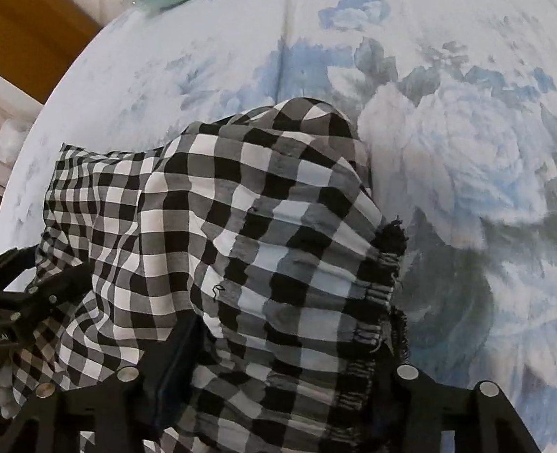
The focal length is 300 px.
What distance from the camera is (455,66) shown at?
0.469ft

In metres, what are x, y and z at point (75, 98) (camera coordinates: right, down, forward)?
(-0.367, -0.242, 0.417)

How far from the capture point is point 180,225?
114 mm

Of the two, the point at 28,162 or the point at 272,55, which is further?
the point at 28,162

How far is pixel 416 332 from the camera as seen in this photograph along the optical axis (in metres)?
0.111

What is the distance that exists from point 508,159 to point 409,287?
8.6 centimetres

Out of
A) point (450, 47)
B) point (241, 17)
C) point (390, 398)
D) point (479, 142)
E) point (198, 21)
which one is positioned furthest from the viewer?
point (198, 21)

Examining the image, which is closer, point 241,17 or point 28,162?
point 241,17

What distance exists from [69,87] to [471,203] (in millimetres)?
720

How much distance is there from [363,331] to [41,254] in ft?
0.833

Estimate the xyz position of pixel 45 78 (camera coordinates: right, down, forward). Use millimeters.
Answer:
(-817, -549, 718)

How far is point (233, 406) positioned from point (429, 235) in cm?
10.6

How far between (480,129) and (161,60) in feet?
1.085

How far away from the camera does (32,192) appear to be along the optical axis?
1.209 feet

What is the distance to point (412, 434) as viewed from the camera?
0.164 feet

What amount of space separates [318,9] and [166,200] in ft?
0.730

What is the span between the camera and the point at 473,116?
0.129 metres

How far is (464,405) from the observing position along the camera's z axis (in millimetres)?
61

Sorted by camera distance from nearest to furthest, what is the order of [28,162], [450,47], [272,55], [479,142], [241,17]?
1. [479,142]
2. [450,47]
3. [272,55]
4. [241,17]
5. [28,162]

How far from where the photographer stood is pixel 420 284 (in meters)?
0.117

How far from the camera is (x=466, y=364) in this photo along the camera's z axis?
0.316 ft

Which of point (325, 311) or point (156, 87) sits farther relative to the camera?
point (156, 87)

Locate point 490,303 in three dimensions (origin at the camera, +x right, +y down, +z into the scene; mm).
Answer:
(91, 31, 101)
